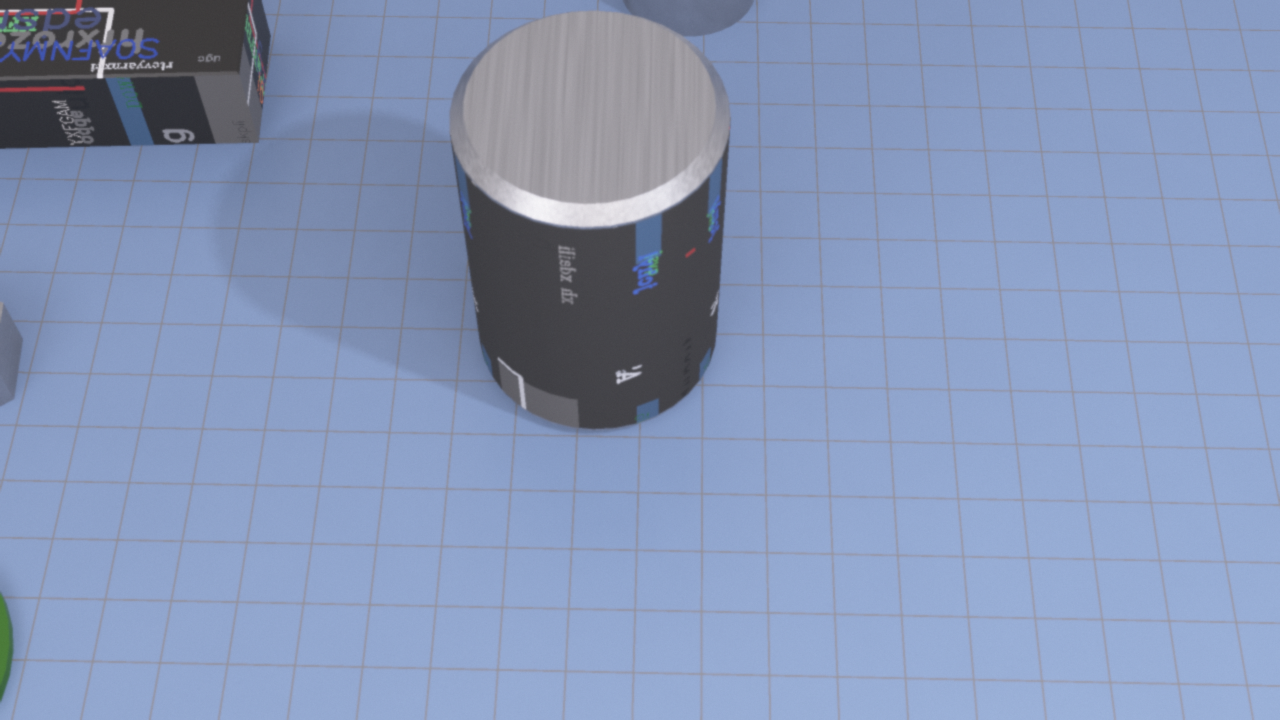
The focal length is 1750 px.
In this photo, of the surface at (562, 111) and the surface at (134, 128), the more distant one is the surface at (134, 128).
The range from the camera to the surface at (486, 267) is 0.478 m.
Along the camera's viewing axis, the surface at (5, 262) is 0.564 m out.
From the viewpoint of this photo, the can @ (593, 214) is 0.439 m away.
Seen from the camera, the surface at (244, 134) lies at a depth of 0.586 m.
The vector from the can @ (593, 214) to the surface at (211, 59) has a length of 0.188 m.
